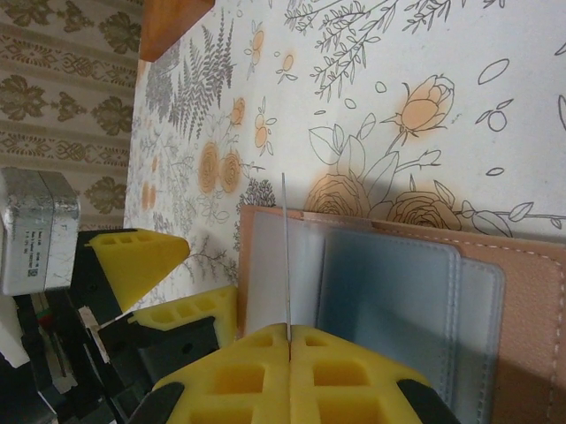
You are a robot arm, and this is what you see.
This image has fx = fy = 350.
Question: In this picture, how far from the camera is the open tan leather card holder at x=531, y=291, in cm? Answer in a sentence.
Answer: The estimated depth of the open tan leather card holder at x=531, y=291 from the camera is 7.1 centimetres.

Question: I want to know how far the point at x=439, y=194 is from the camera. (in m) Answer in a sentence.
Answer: The point at x=439, y=194 sits 0.104 metres from the camera.

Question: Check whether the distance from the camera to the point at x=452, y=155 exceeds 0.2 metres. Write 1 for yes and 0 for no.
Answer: 0

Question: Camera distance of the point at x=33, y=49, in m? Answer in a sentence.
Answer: From where the picture was taken, the point at x=33, y=49 is about 0.530 metres away.

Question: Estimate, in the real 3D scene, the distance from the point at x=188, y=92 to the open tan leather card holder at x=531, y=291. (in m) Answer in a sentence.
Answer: The straight-line distance between the point at x=188, y=92 and the open tan leather card holder at x=531, y=291 is 0.307 metres.

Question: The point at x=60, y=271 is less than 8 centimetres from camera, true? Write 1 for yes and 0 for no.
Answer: 0

